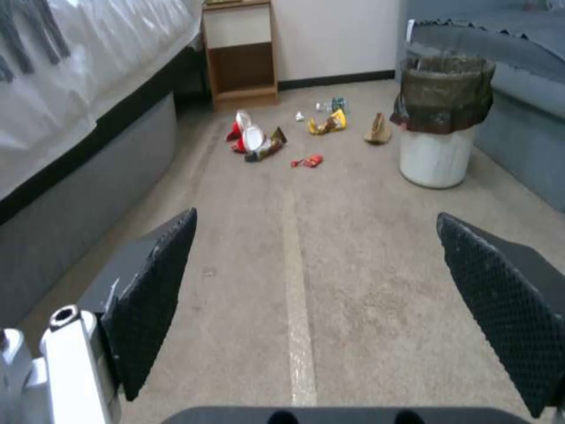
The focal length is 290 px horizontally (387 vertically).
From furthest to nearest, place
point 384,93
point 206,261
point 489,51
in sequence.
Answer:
point 384,93 > point 489,51 > point 206,261

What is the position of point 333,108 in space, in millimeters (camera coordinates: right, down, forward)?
(264, -410, 1481)

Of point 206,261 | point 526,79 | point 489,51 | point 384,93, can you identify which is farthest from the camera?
point 384,93

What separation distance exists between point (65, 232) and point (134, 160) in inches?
11.79

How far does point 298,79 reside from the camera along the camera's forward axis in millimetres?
1980

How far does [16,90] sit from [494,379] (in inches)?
33.50

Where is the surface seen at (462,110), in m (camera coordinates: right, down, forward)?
(0.477, -0.207, 0.759)

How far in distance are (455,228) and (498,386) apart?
0.448 metres

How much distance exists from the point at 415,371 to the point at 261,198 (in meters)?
0.587

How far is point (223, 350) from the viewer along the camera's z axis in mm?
518

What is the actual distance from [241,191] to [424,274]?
580 millimetres

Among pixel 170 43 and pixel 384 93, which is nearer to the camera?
pixel 170 43

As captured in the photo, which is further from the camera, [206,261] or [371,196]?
[371,196]

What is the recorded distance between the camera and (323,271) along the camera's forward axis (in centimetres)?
65.0

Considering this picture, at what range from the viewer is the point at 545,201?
2.549 ft

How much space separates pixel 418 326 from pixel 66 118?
2.516ft

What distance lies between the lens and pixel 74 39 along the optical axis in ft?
2.071

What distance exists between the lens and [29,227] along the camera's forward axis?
607mm

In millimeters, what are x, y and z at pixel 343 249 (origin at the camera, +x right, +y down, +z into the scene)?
(148, 64, 701)

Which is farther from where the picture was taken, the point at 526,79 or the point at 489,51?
the point at 489,51

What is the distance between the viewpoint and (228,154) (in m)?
1.206

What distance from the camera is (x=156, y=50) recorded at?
102.7cm

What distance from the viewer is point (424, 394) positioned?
0.421 meters
